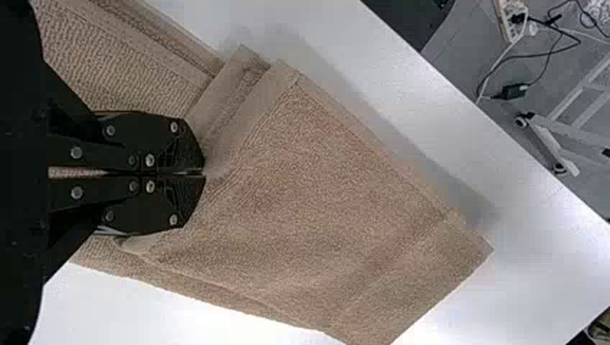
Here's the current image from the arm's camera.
Q1. Find the difference in distance from the camera, the surface at (x=256, y=319) versus the towel at (x=324, y=200). No need to be exact.
A1. By about 3 inches.

Q2. how far the surface at (x=338, y=79) from the towel at (x=324, y=200)
No need to be exact.
A2. Approximately 3 inches.

Q3. Which object lies further away from the lens, the surface at (x=274, y=242) or the surface at (x=556, y=98)?
A3. Farther: the surface at (x=556, y=98)

Q4. From where this photo was taken, how far away is the surface at (x=338, y=79)? No need to be exact.
A4. Maybe 9 inches.

Q5. Please tell me the depth of the surface at (x=561, y=158) as seen from the camera. No need to be exact.
A5. Roughly 55 inches from the viewpoint.

Q6. Could you estimate how far the surface at (x=249, y=89) is from the camera? No need to be exact.
A6. The depth is 8 inches.

Q7. For this image, determine the depth of the surface at (x=151, y=246). No need to be exact.
A7. Looks like 8 inches.

